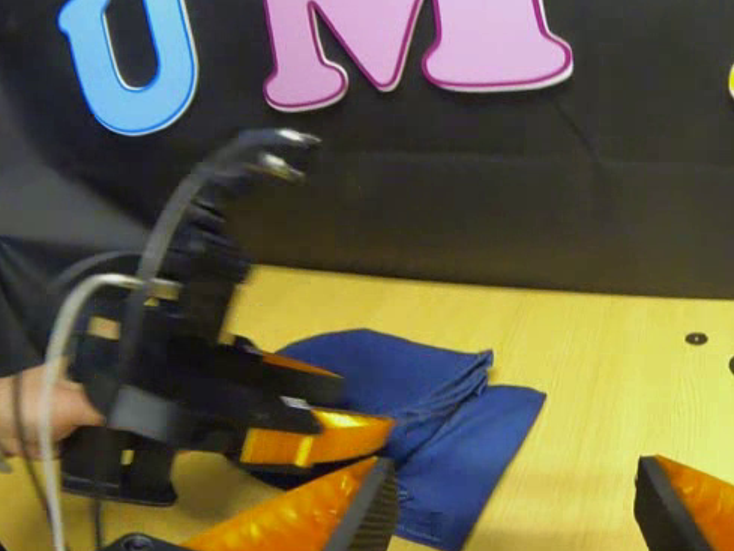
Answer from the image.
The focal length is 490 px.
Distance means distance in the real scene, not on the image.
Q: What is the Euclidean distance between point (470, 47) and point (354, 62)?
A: ~13.8 centimetres
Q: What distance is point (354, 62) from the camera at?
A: It's 48.7 centimetres away.
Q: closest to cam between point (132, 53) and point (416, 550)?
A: Point (416, 550) is closest.
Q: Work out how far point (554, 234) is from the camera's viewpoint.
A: 52.7 centimetres.
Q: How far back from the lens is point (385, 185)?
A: Approximately 59.8 centimetres.
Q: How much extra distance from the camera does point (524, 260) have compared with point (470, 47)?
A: Looks like 16.8 centimetres.
